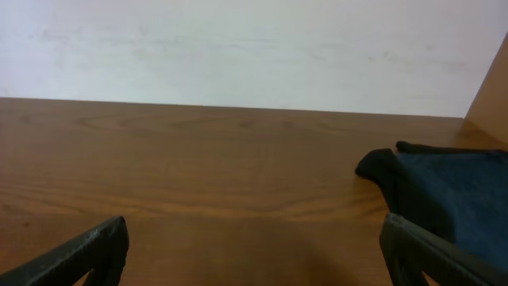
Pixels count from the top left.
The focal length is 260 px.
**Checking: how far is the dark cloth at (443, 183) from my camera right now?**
In camera coordinates, the dark cloth at (443, 183) has a depth of 13.0 inches.

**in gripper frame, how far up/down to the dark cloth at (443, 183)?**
In gripper coordinates, the vertical correction needed to align with the dark cloth at (443, 183) is 4.6 inches down.

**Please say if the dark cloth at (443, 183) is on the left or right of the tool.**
Horizontally, the dark cloth at (443, 183) is offset from the gripper to the right.

